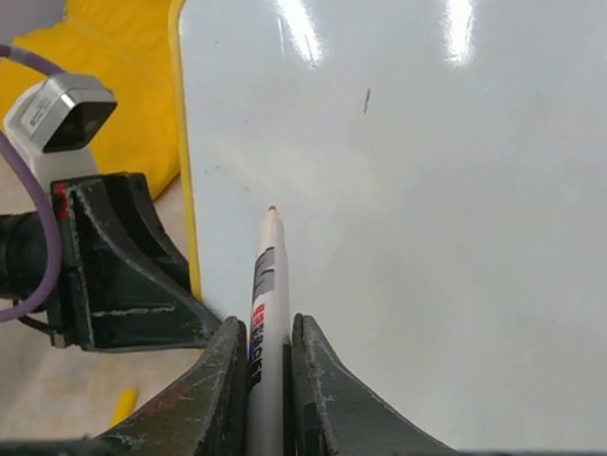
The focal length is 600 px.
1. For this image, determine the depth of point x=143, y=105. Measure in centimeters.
~59.1 centimeters
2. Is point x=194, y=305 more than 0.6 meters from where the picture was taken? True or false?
False
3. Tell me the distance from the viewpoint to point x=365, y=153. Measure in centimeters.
~28.8 centimeters
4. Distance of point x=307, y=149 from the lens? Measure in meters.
~0.298 meters
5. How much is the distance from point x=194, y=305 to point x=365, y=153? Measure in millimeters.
~137 millimeters
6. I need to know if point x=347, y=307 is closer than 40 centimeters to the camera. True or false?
True
